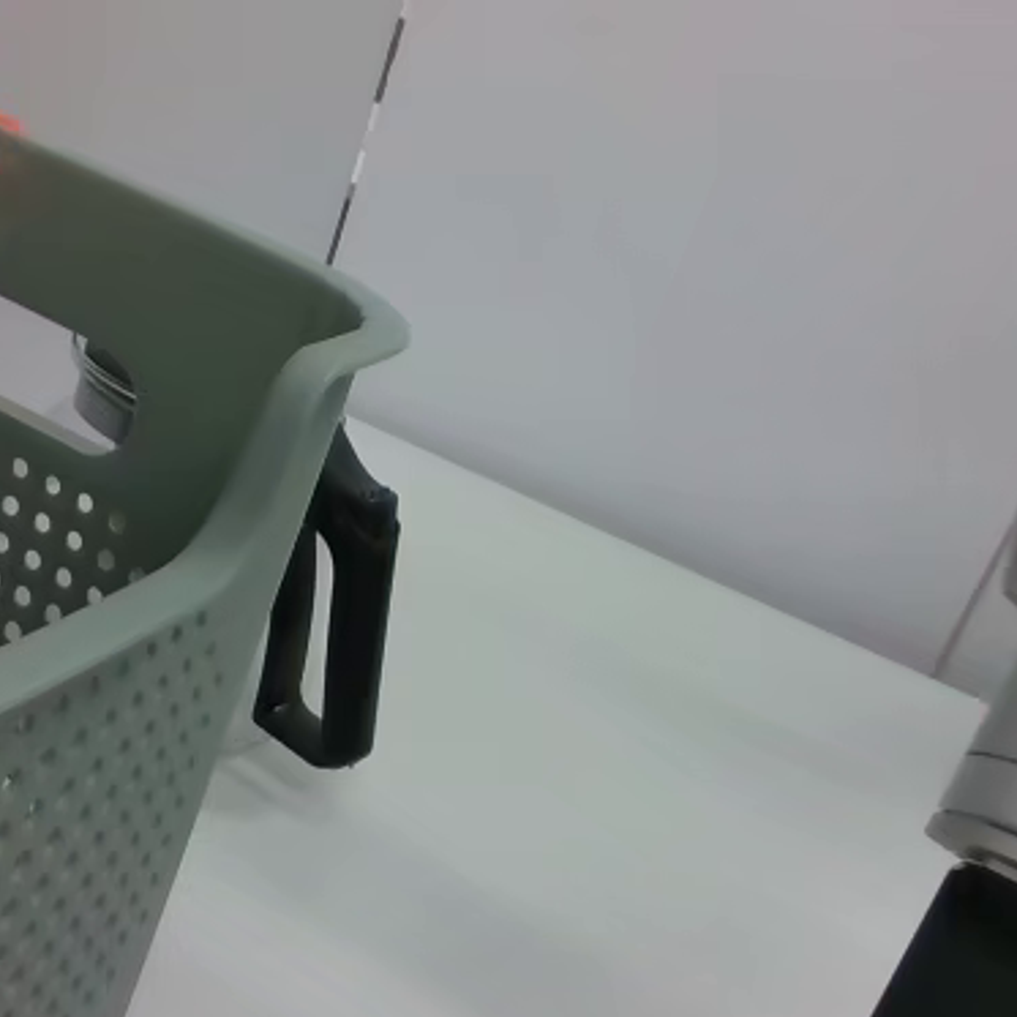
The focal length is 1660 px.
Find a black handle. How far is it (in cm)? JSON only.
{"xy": [353, 516], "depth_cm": 50.4}
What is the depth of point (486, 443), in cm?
94.9
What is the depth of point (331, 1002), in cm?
45.6
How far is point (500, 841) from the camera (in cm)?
56.5
